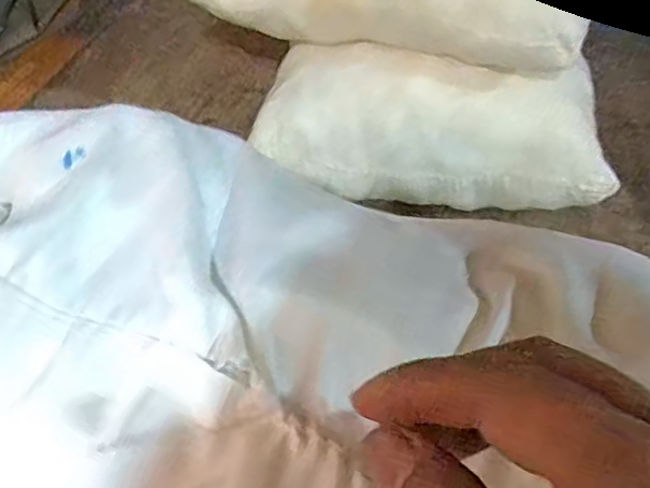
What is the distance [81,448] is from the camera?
0.237 metres

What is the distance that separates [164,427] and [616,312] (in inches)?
7.26

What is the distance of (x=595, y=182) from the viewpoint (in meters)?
0.888

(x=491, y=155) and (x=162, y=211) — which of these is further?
(x=491, y=155)

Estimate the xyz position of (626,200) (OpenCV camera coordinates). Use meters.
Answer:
(0.459, -0.066, 1.023)

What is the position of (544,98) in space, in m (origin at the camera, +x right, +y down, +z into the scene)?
(0.285, -0.189, 0.875)

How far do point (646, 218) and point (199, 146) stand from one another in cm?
85.1

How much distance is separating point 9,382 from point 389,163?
713 millimetres

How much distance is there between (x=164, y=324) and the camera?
0.867 ft

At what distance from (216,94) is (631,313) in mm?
1089

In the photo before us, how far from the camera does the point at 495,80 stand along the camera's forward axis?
0.887 metres

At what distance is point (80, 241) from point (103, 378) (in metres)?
0.064

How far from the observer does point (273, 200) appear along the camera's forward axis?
33.2 centimetres

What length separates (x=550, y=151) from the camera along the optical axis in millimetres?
869

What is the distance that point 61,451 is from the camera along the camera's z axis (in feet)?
0.774

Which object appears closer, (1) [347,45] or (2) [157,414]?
(2) [157,414]

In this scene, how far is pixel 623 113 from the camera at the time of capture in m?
1.038

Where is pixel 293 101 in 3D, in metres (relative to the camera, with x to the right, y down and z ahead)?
(-0.044, -0.203, 0.957)

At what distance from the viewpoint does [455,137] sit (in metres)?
0.882

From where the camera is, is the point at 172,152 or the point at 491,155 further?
the point at 491,155

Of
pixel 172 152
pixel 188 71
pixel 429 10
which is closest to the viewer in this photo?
pixel 172 152

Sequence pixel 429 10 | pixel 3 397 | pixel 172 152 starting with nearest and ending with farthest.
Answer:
pixel 3 397
pixel 172 152
pixel 429 10

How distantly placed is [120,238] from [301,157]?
2.172ft
